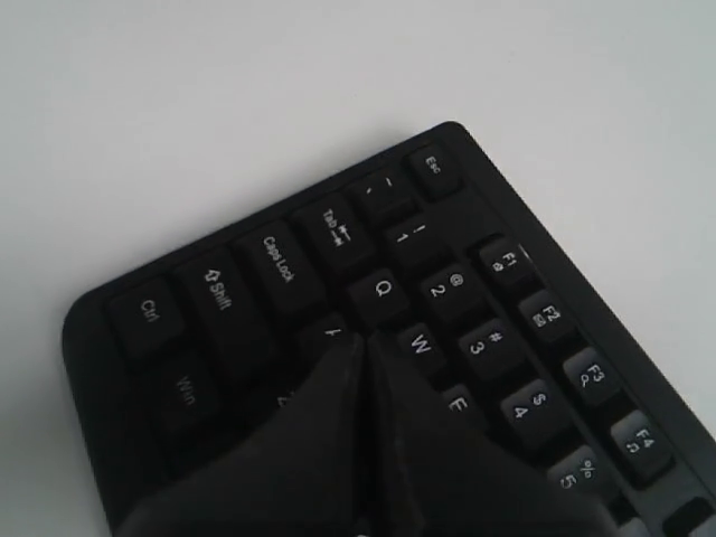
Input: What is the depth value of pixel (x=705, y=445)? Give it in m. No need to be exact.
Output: ~0.14 m
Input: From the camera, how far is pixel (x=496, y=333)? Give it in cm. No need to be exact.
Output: ~15 cm
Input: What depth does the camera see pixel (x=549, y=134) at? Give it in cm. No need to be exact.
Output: ~21 cm
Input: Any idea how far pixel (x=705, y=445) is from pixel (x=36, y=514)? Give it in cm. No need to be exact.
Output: ~18 cm
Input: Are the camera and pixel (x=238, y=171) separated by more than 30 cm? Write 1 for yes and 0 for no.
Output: 0
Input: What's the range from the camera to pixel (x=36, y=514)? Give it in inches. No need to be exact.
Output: ~6 in
